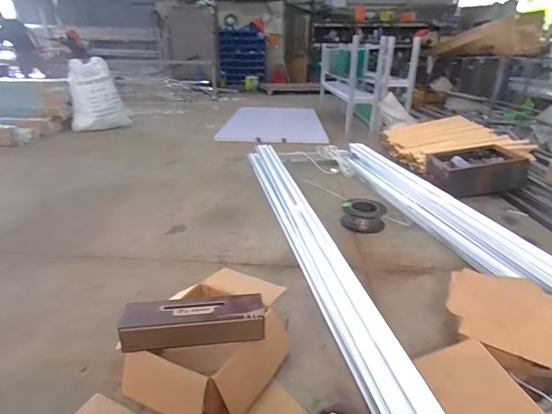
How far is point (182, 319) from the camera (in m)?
0.926
